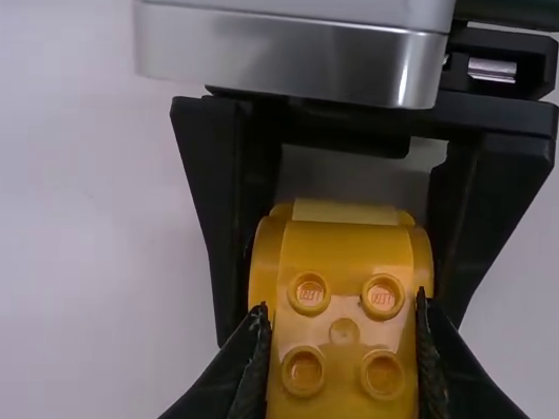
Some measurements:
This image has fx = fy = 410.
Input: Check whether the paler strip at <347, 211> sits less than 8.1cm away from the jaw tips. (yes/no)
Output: Yes.
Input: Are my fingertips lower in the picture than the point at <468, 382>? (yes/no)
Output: No.
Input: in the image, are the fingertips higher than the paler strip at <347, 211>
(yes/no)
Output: No.
